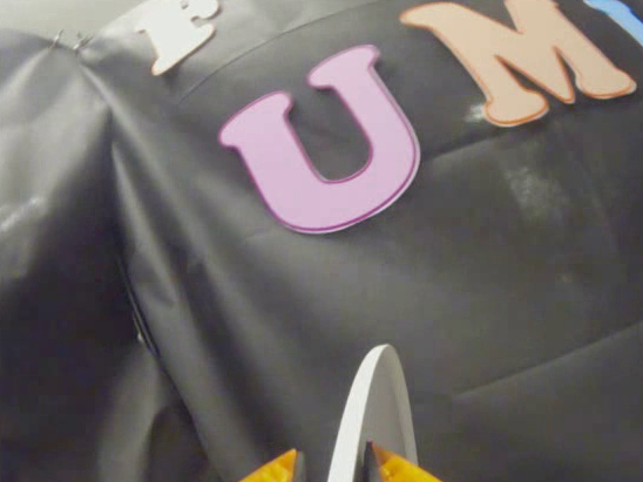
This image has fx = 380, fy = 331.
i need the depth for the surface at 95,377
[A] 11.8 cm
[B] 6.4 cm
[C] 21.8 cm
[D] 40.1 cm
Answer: D
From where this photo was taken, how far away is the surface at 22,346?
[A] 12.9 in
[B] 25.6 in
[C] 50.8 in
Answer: A
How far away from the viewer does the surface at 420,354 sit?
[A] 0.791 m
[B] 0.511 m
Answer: B
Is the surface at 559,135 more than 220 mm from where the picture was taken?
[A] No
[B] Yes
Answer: B
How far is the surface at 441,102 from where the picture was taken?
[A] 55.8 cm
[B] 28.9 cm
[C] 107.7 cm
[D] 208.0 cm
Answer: A
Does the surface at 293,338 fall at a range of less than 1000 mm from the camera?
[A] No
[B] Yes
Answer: B
